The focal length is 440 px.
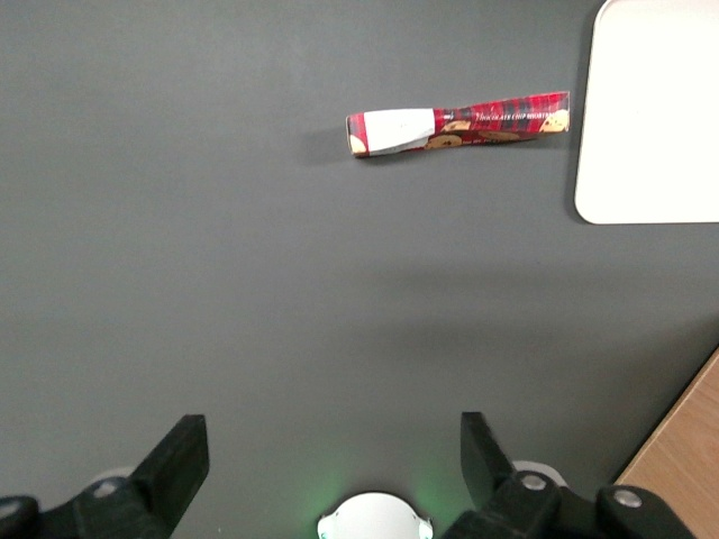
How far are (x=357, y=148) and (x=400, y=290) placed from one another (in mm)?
207

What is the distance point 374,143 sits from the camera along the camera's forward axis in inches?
18.59

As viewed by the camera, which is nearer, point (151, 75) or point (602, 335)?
point (151, 75)

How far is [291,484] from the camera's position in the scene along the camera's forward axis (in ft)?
2.28

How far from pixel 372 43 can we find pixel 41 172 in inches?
17.90

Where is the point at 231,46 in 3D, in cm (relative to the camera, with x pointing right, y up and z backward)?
(-15.5, 27.2, -51.5)

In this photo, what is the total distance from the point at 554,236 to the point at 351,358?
32.4 cm

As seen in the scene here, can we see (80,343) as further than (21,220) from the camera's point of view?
Yes

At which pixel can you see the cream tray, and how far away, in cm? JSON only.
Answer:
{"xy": [656, 112], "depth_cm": 52.3}

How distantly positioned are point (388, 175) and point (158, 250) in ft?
1.06

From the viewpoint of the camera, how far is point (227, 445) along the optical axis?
0.68 metres

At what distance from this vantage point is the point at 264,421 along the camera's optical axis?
26.03 inches

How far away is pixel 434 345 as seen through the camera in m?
0.62

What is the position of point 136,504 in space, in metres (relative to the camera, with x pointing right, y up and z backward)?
(-0.051, -0.052, -0.097)

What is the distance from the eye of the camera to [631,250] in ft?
1.88

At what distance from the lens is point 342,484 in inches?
27.23

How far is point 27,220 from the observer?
1.906 ft

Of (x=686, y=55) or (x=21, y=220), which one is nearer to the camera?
(x=686, y=55)
